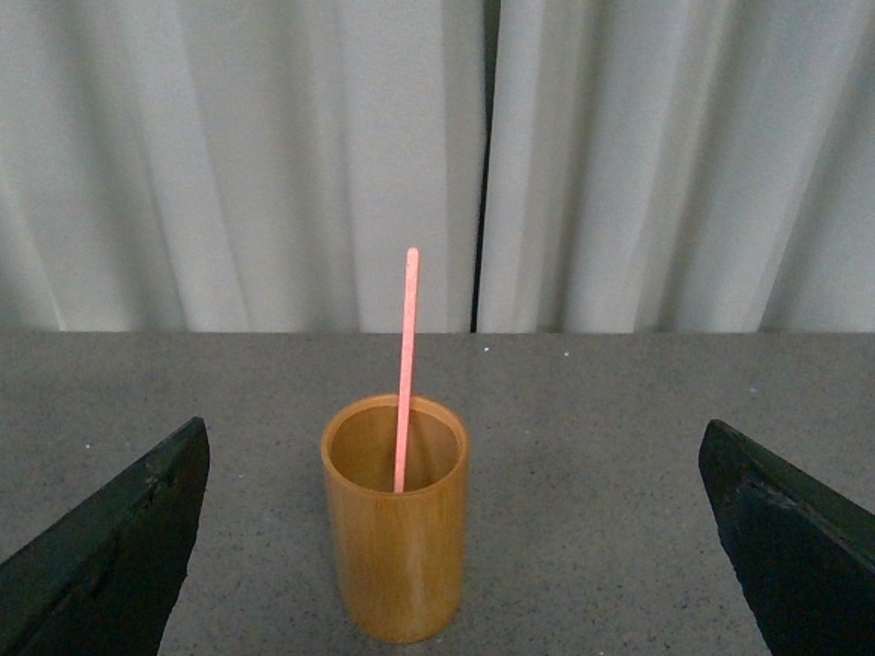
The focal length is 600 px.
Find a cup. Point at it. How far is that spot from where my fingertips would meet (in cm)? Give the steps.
Where the fingertips would meet: at (440, 436), depth ≈ 10.0 cm
Cup: at (397, 542), depth ≈ 30.6 cm
Ahead = object depth - fingertip depth = 30.6 - 10.0 = 20.6 cm
Right of the fingertips ≈ -0.6 cm
Down from the fingertips ≈ 10.0 cm
Total distance = √(ahead² + right² + down²) = √(20.6² + (-0.6)² + 10.0²) = 22.9 cm
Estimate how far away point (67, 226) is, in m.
0.608
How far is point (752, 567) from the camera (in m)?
0.087
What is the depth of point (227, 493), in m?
0.460
